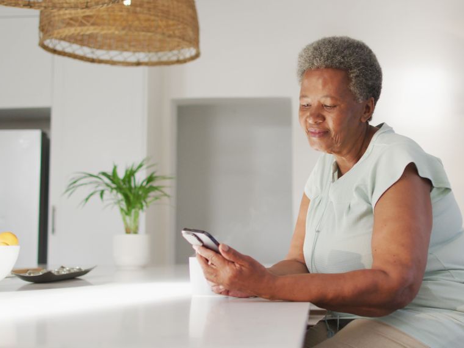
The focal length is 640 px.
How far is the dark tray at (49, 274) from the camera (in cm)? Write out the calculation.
Opposite edges: (15, 276), (95, 267)
Physical size ~ 22.1 cm
Size in pixels = sqrt((95 - 15)**2 + (276 - 267)**2) = 81 px
Distance from the camera = focal length * physical size / size in pixels = 640 * 22.1 / 81 = 174.6 cm
